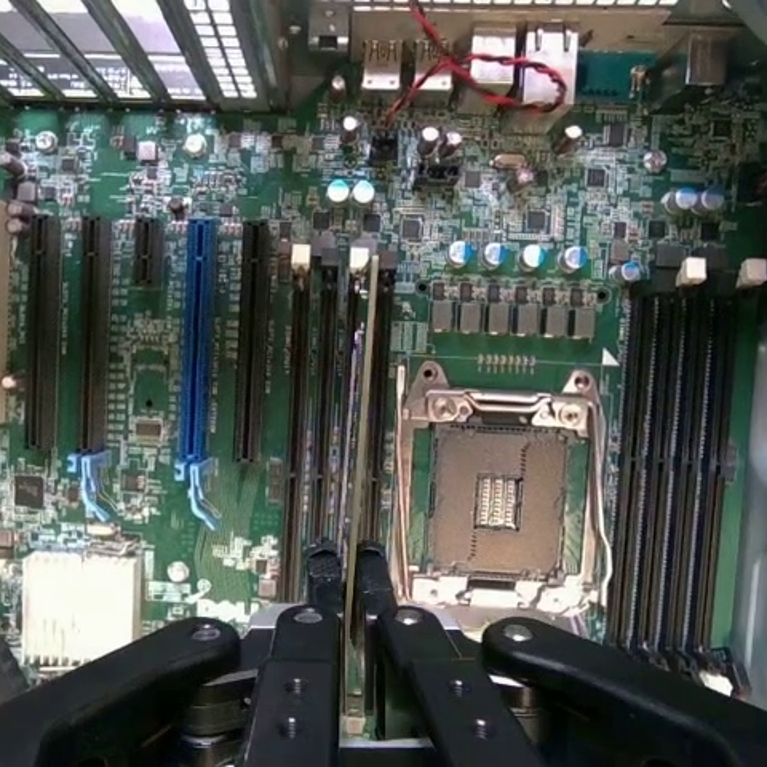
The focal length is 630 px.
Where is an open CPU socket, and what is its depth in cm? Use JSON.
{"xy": [496, 496], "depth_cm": 23.6}
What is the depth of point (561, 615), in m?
0.234
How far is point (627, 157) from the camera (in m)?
0.229
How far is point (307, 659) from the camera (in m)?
0.095
